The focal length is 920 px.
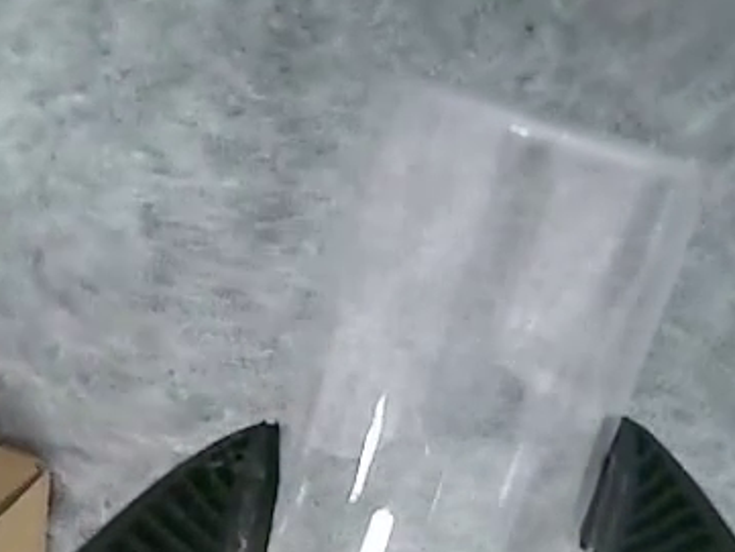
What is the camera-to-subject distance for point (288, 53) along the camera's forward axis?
159 mm

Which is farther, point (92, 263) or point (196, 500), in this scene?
point (92, 263)

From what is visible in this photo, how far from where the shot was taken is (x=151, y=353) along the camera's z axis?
0.187 m

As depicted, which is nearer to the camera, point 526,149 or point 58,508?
point 526,149

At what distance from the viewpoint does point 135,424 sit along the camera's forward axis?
19.5cm

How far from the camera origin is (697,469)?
0.161 meters

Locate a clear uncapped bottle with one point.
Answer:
(495, 284)

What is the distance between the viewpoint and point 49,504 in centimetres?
20.8

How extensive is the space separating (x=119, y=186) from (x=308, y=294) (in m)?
0.041

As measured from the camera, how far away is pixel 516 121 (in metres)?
0.150

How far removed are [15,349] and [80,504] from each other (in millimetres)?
38

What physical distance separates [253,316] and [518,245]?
5.9 centimetres

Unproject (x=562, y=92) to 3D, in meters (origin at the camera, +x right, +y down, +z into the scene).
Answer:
(0.032, -0.030, 0.148)

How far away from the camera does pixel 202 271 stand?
0.584ft

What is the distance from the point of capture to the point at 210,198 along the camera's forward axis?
172mm

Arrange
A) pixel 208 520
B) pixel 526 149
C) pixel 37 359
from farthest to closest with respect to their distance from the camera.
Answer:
pixel 37 359 → pixel 526 149 → pixel 208 520

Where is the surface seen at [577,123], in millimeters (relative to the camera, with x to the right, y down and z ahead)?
(34, -25, 148)
